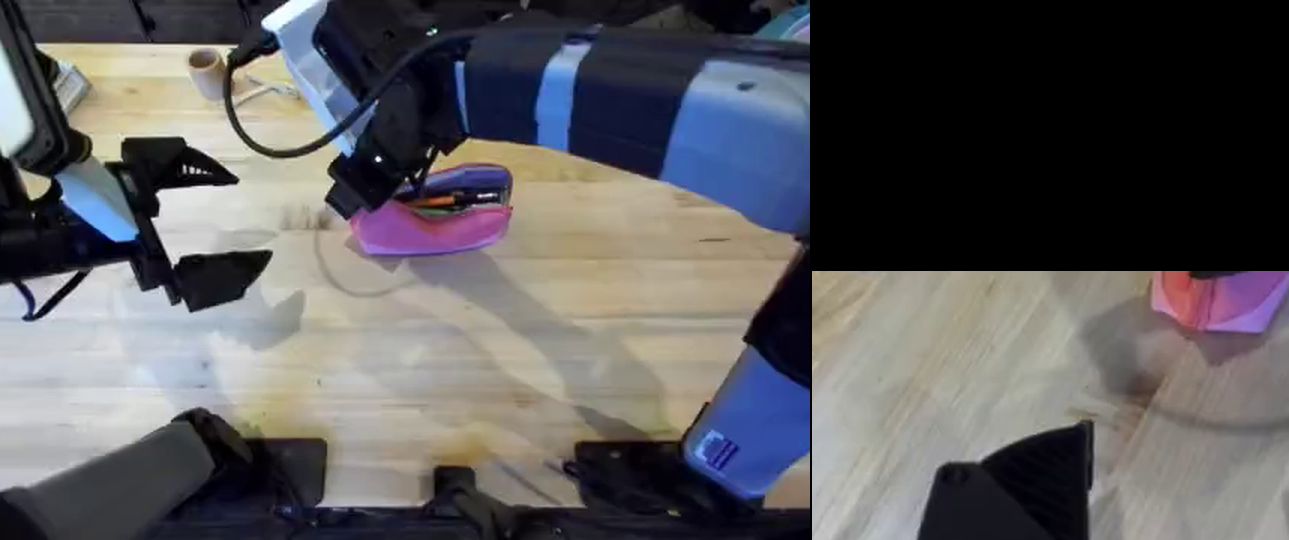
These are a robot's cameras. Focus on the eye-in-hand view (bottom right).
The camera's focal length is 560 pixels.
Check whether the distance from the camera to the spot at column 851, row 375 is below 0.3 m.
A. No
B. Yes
A
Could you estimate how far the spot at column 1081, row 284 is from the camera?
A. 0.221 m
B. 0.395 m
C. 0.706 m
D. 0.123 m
B
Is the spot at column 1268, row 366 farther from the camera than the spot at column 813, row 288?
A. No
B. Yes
A
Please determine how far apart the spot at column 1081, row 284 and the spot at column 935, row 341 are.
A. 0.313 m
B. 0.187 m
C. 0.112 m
C
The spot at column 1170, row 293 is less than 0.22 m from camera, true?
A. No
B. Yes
A
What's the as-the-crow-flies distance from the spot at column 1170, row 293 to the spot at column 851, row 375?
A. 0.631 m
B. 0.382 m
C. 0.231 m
C
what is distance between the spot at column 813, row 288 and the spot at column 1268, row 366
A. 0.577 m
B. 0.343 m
B
